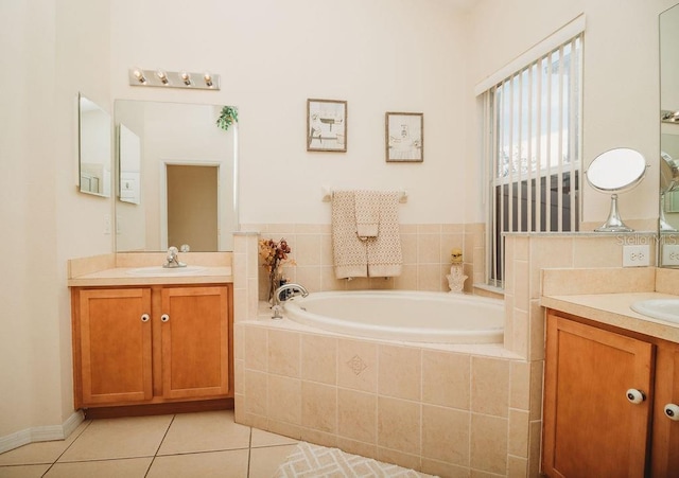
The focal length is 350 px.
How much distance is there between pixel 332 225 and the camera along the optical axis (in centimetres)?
247

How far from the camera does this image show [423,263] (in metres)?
2.65

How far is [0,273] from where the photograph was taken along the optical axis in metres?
1.64

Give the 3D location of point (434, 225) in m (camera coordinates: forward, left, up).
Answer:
(2.67, -0.73, 0.11)

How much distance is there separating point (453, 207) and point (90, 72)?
8.43ft

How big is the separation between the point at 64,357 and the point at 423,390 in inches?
70.8

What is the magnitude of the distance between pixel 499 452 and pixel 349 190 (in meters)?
1.75

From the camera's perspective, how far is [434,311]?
236 cm

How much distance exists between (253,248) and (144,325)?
29.0 inches

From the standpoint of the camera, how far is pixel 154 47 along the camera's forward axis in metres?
2.36

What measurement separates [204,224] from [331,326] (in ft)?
4.22

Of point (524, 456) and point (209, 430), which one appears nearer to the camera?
point (524, 456)

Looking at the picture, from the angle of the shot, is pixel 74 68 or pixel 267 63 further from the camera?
pixel 267 63

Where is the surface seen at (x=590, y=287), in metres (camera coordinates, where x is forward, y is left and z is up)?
(1.35, -0.97, -0.19)

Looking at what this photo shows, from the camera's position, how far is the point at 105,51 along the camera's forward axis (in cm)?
228

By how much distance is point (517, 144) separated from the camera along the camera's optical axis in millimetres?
2254

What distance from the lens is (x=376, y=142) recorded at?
2.60m

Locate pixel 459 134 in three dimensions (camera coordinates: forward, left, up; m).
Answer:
(2.69, -0.93, 0.81)

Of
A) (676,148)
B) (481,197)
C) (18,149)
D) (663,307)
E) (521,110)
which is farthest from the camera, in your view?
(481,197)

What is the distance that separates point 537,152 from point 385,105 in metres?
1.10

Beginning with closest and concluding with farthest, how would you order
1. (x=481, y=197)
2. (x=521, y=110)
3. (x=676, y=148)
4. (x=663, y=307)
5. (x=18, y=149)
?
(x=663, y=307)
(x=676, y=148)
(x=18, y=149)
(x=521, y=110)
(x=481, y=197)

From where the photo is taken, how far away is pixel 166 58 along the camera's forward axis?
7.79ft

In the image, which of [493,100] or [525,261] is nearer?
[525,261]
